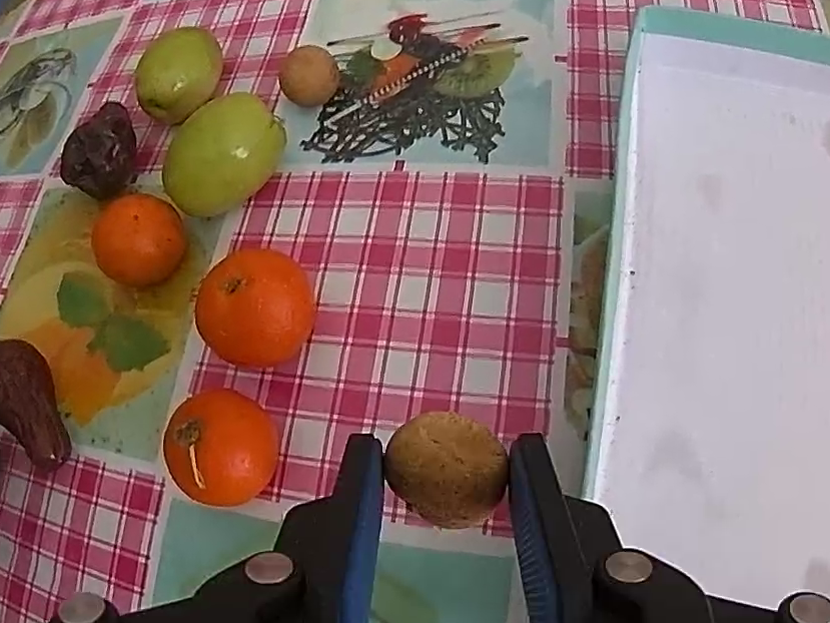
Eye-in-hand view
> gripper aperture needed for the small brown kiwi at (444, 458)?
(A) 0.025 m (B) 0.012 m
A
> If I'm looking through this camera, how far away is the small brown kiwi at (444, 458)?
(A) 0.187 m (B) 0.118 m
B
